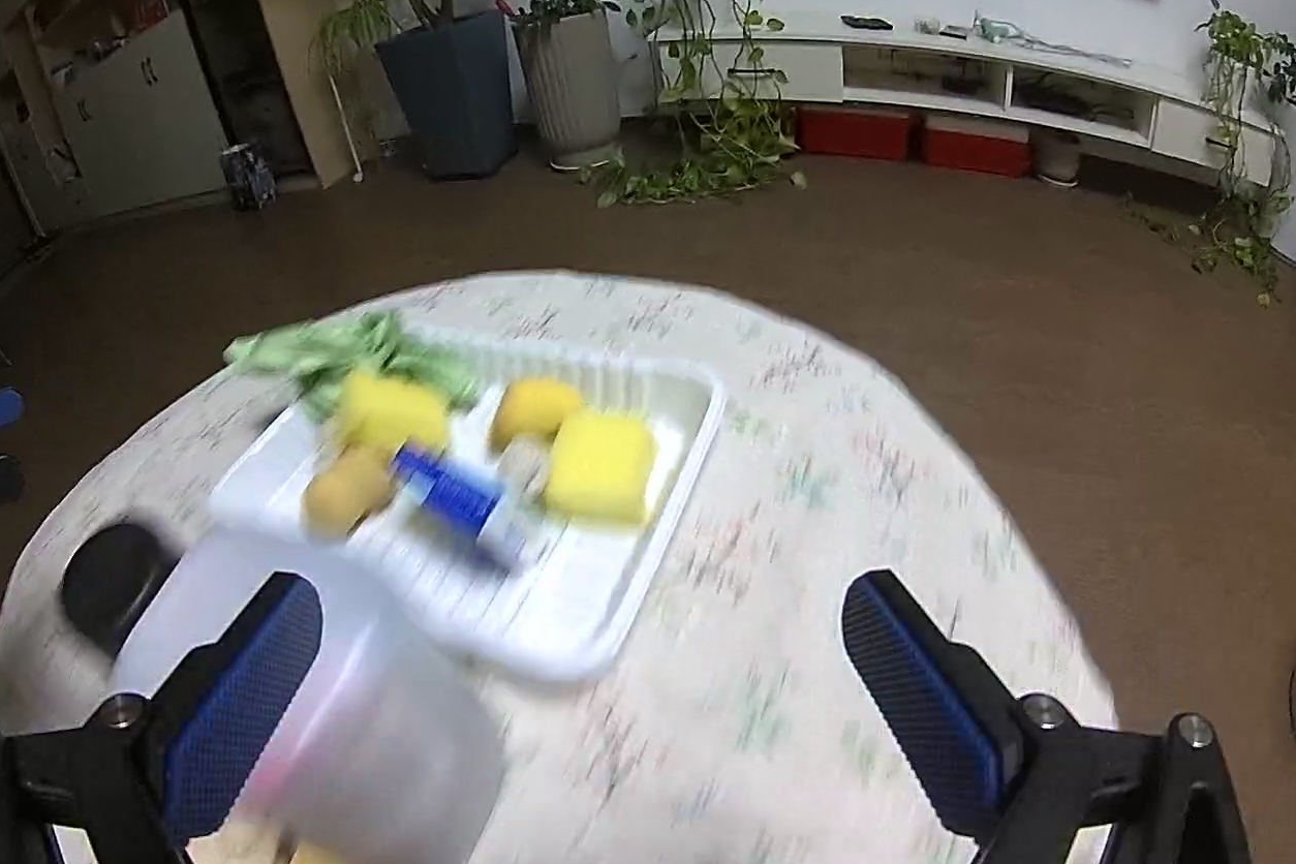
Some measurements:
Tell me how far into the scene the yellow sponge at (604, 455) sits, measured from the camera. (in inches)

13.0 in, roughly.

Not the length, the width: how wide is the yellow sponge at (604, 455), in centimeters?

Around 5.4 cm, I'd say.

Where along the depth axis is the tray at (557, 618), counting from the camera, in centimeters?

Its depth is about 29.1 cm.

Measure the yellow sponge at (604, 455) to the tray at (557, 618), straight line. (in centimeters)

Approximately 8.9 cm.

